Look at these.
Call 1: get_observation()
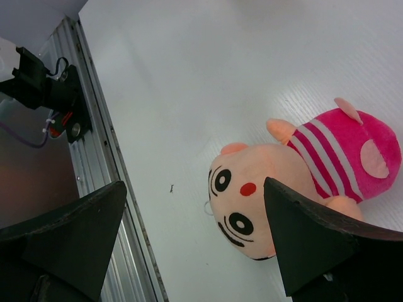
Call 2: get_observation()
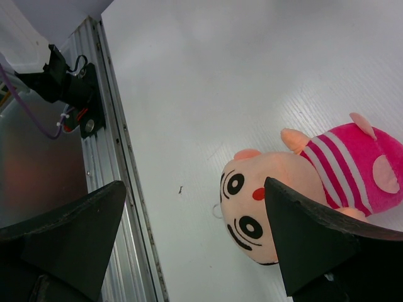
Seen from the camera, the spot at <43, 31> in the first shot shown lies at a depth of 68.2 centimetres.
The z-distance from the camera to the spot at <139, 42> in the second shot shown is 53.4 centimetres.
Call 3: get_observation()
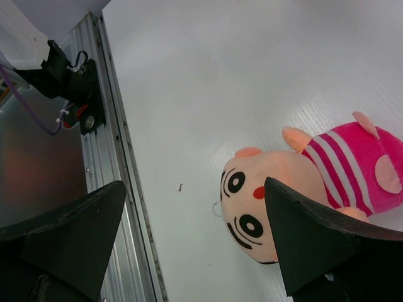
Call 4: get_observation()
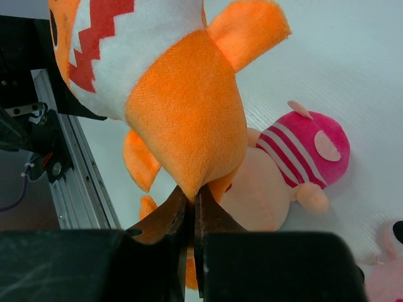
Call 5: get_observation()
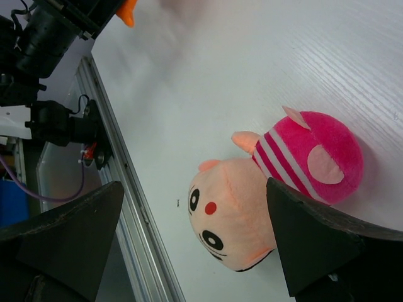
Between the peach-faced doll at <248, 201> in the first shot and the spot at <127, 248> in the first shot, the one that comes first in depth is the peach-faced doll at <248, 201> in the first shot.
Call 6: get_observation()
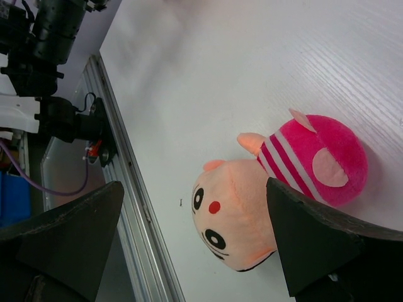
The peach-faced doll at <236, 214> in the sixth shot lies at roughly 21.0 centimetres from the camera.
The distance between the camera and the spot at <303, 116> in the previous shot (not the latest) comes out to 20.6 centimetres.
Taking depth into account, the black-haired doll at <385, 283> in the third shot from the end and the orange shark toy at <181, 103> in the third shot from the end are 19.8 centimetres apart.
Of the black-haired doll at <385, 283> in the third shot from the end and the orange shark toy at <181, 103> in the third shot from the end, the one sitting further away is the black-haired doll.
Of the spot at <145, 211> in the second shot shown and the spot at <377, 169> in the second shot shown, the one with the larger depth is the spot at <145, 211> in the second shot shown.
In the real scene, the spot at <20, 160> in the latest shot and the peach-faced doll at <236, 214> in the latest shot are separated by 256.0 centimetres, point to point.
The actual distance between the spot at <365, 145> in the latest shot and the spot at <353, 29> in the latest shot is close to 11.7 centimetres.
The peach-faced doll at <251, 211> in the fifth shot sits 20.6 centimetres from the camera.
